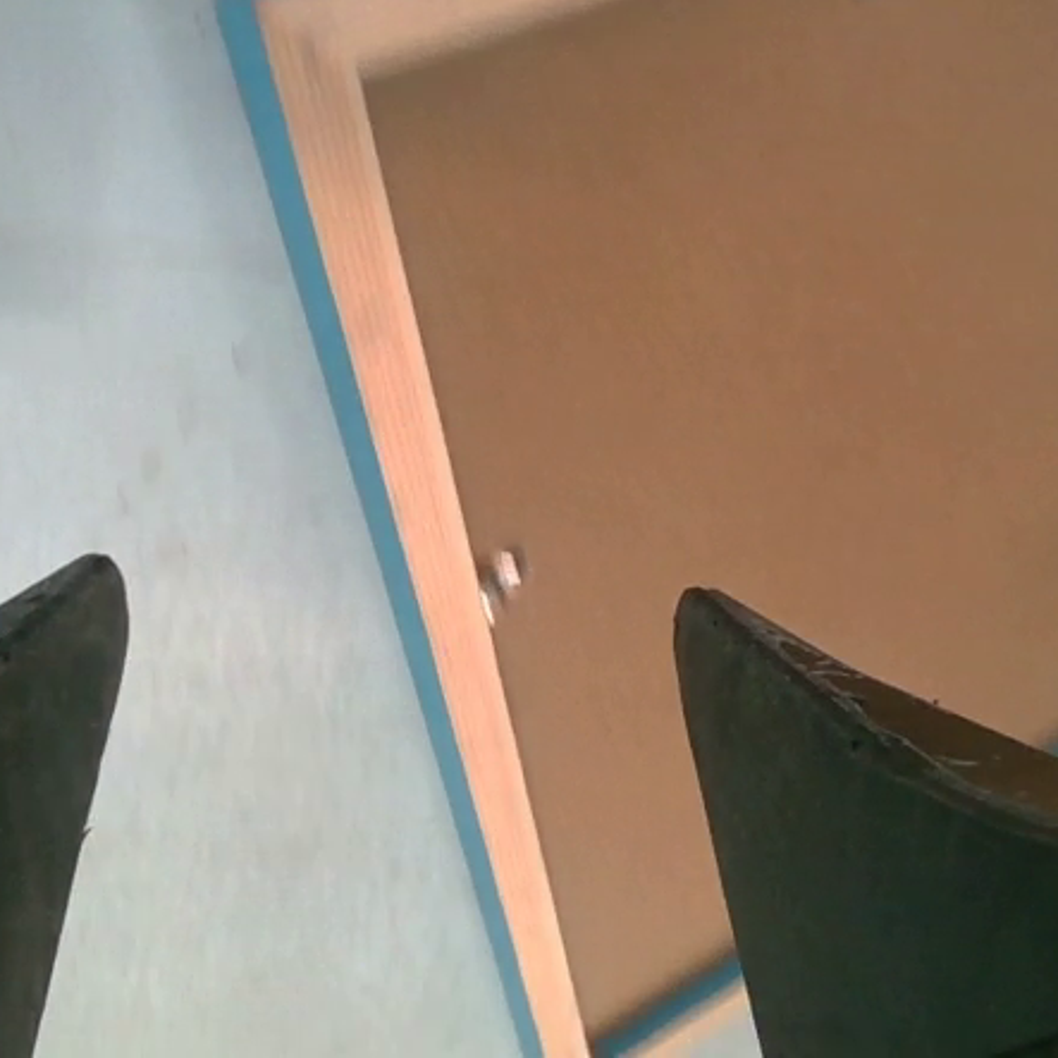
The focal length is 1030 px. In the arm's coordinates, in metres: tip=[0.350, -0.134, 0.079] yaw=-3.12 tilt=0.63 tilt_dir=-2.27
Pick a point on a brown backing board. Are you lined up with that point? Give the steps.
Brown backing board: at (913, 275)
Going straight down, the gripper lands at: (254, 454)
Gap right in the image ≈ 0.175 m
Gap up in the image ≈ 0.019 m
Image right, in the arm's axes = (cos(yaw), sin(yaw)) = (cos(-3.12), sin(-3.12)) = (-1.000, -0.022)
Image up, in the arm's axes = (-sin(yaw), cos(yaw)) = (0.022, -1.000)
Move = gap right · image right + gap up · image up = 0.175 · (-1.000, -0.022) + 0.019 · (0.022, -1.000) = (-0.175, -0.023) m
New position = tip + move = (0.350, -0.134) + (-0.175, -0.023) = (0.175, -0.157) m
Length of the move = √((-0.175)² + (-0.023)²) = 0.177 m
Lined up (within 0.02 m)? 0.177 ≥ 0.02, so no
